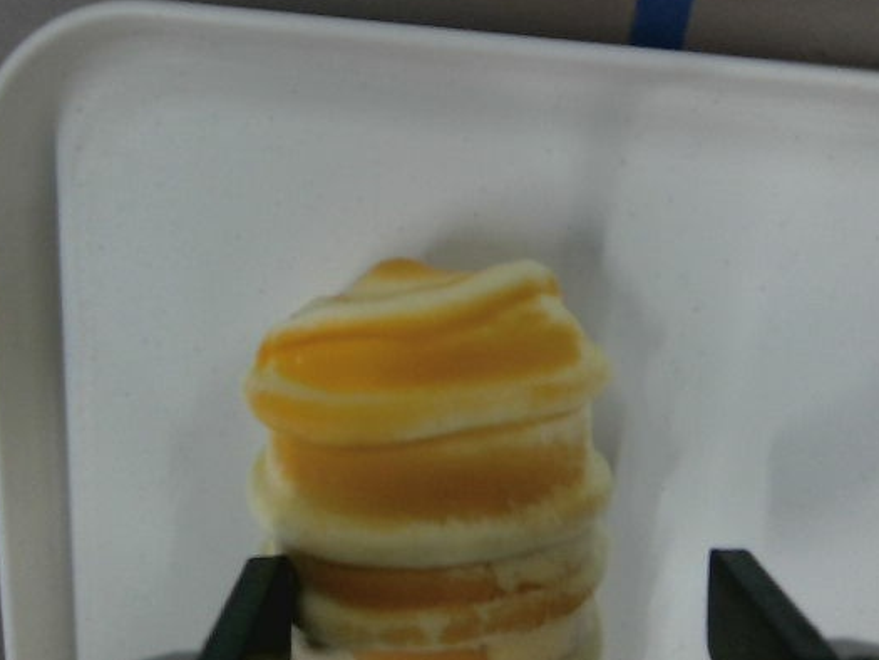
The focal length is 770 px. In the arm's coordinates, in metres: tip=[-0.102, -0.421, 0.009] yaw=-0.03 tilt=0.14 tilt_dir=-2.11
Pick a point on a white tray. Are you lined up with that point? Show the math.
White tray: at (752, 225)
Going straight down, the gripper lands at: (496, 582)
Offset right in the picture ≈ 0.049 m
Offset up in the picture ≈ 0.072 m
Picture right, in the arm's axes = (cos(yaw), sin(yaw)) = (cos(-0.03), sin(-0.03)) = (1.000, -0.030)
Picture up, in the arm's axes = (-sin(yaw), cos(yaw)) = (0.030, 1.000)
Move = offset right * picture right + offset up * picture up = 0.049 * (1.000, -0.030) + 0.072 * (0.030, 1.000) = (0.051, 0.071) m
Goal = tip + move = (-0.102, -0.421) + (0.051, 0.071) = (-0.051, -0.350) m
Length of the move = sqrt(0.051^2 + 0.071^2) = 0.087 m
Lined up (within 0.02 m)? 0.087 >= 0.02, so no
